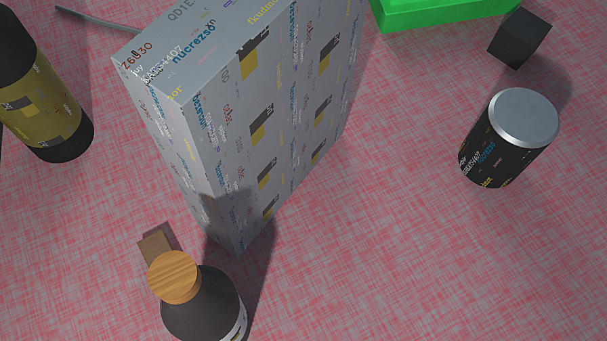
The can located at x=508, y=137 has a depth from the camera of 48.3cm.
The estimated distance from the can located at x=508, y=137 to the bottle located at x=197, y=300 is 34.4cm.
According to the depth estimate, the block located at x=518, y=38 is 61.7cm from the camera.
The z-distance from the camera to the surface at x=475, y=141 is 53.2cm.
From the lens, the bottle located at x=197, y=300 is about 31.5cm away.
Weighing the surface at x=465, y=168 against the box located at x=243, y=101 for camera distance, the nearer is the box located at x=243, y=101.
